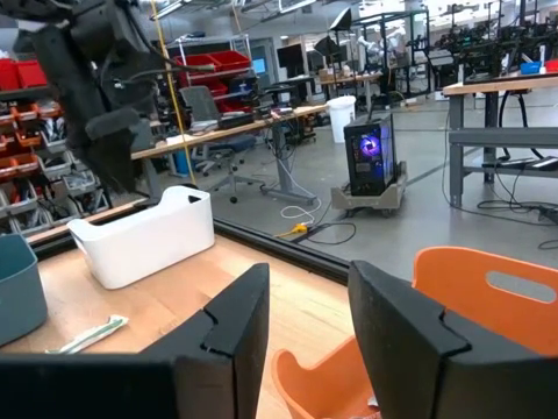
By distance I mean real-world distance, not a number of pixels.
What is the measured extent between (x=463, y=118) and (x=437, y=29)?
9.740ft

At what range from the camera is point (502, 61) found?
2453 mm

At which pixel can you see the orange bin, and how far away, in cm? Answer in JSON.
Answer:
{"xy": [527, 304], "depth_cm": 28.1}

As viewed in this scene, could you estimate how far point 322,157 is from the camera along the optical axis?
4.60m

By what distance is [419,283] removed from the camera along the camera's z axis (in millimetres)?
323

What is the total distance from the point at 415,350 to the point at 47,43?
1.682ft

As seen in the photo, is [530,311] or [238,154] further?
[238,154]

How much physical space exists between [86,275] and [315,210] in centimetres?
256.9

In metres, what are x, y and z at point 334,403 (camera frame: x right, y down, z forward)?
(0.039, 0.139, 0.268)

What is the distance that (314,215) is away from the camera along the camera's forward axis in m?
2.98

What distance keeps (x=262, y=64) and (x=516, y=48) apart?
347.5 centimetres

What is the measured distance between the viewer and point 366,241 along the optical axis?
242.0 cm

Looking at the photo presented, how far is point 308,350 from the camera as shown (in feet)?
1.13

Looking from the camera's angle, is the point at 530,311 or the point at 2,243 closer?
the point at 530,311

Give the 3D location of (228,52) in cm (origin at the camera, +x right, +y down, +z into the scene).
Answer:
(-66.1, -203.3, 488.2)

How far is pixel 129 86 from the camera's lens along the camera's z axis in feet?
1.59

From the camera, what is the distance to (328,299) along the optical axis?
418 mm

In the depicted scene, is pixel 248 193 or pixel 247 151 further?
pixel 247 151
